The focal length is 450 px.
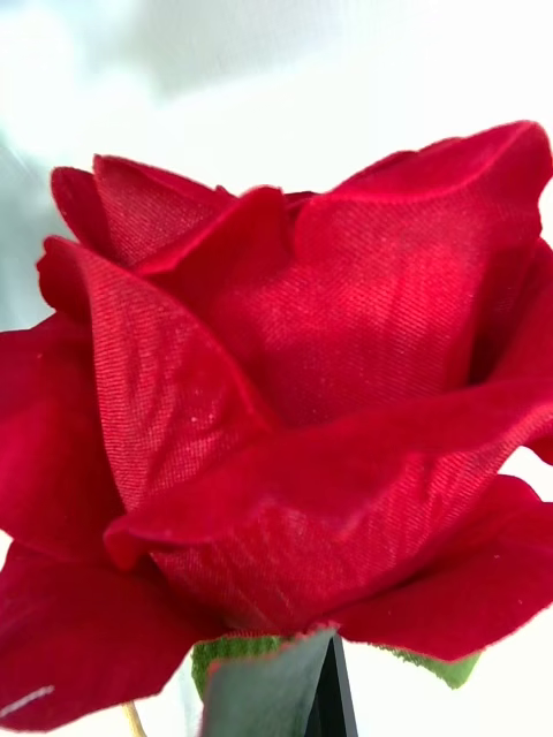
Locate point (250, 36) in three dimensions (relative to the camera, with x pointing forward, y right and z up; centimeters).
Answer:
(9.2, -0.4, 6.8)

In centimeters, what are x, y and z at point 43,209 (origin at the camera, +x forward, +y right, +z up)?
(10.4, -5.3, 3.7)

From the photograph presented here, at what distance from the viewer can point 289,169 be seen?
95 millimetres

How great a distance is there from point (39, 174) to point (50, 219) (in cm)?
1.0

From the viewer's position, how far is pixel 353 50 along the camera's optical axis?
0.089 meters

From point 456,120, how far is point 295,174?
33mm

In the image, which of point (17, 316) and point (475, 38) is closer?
point (475, 38)

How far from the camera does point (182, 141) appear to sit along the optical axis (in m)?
0.097

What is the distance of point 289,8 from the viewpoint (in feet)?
0.294

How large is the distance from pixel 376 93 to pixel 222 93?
3.2 cm

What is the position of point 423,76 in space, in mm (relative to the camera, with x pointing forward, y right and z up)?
(88, 30, 58)

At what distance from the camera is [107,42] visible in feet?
0.314

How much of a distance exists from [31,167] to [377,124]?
0.077 metres

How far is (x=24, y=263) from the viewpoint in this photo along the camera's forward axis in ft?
0.350

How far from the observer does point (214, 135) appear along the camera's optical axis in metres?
0.096

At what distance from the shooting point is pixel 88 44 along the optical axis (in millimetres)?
96

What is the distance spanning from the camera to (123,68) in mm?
96
